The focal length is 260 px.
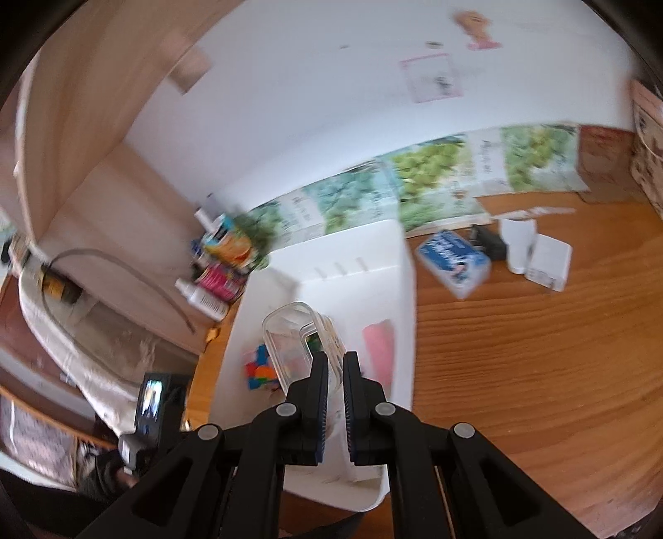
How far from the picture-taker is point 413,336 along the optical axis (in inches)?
11.34

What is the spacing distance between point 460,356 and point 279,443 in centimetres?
25.0

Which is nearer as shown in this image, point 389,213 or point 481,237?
point 481,237

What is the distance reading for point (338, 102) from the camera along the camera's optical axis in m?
0.297

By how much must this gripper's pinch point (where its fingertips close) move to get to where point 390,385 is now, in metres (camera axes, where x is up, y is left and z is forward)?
(-0.067, -0.060, 0.138)

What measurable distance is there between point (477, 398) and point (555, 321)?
129 mm

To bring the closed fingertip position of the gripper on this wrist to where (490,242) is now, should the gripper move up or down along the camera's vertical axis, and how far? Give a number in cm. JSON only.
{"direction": "up", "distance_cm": 9.8}

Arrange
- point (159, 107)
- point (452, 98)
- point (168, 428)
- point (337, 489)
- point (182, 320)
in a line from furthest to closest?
point (182, 320) → point (159, 107) → point (452, 98) → point (337, 489) → point (168, 428)

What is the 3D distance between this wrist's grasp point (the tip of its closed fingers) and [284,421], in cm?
6.0

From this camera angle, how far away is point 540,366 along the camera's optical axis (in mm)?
200

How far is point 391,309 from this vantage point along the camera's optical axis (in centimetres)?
33.5

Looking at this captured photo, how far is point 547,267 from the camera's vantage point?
218mm

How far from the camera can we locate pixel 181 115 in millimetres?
314

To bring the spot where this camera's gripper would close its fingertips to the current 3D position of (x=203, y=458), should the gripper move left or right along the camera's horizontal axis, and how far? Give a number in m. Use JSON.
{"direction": "left", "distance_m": 0.037}

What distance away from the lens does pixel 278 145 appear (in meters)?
0.374

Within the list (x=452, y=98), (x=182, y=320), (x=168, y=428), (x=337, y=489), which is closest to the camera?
(x=168, y=428)

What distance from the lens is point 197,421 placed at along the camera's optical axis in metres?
0.415

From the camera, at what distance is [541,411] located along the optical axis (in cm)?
17.6

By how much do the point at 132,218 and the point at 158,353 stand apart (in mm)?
294

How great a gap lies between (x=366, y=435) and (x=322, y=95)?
0.395m

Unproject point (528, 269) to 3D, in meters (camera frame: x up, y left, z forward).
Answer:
(0.027, -0.228, 0.240)

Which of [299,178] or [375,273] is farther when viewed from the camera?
[299,178]

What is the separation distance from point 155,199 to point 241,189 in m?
0.201

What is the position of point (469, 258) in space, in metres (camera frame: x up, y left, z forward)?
(0.042, -0.161, 0.277)

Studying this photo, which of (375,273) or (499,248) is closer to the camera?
(499,248)

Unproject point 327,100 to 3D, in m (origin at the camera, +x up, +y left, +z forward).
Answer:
(0.279, 0.012, 0.295)

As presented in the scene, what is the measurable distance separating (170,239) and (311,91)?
0.401 meters
